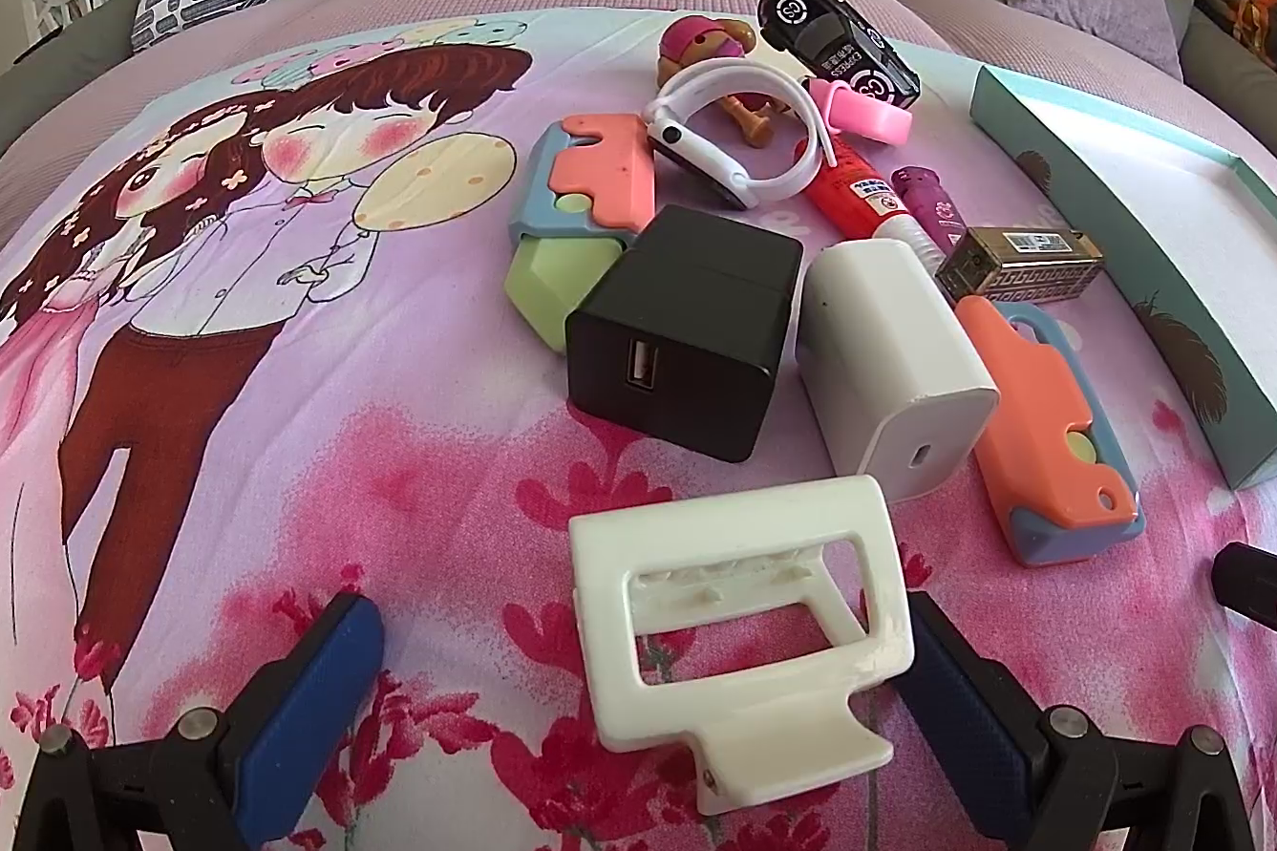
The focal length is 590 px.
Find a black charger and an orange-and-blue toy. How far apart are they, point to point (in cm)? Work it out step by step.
Black charger: pixel (686, 333), depth ≈ 10.8 cm
Orange-and-blue toy: pixel (1049, 434), depth ≈ 10.6 cm
Gap across the image ≈ 8.4 cm
Depth gap = 10.8 − 10.6 = 0.2 cm
Distance = √(gap across the image² + depth gap²) = √(8.4² + 0.2²) = 8.4 cm
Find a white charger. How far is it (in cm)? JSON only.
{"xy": [896, 357], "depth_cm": 9.5}
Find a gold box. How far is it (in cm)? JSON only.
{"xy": [1020, 262], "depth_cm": 12.7}
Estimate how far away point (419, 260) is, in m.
0.166
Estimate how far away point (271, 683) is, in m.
0.072
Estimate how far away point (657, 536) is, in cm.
8.3
